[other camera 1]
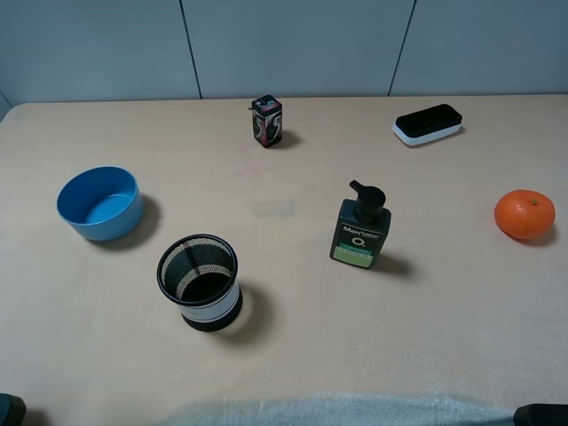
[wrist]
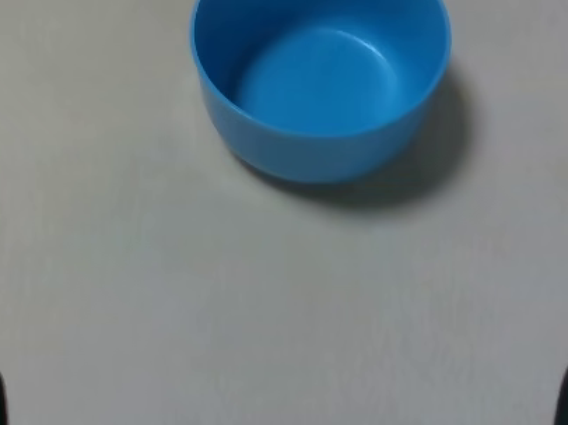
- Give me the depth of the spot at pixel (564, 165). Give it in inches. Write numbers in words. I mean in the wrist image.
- seventeen inches
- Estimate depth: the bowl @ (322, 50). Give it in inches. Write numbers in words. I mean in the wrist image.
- seventeen inches
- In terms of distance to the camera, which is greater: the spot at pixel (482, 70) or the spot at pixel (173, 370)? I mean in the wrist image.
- the spot at pixel (482, 70)
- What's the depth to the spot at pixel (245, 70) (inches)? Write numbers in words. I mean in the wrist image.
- seventeen inches
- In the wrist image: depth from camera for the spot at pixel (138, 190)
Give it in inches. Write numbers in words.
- sixteen inches
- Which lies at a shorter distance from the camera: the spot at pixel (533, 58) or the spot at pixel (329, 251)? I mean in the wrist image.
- the spot at pixel (329, 251)
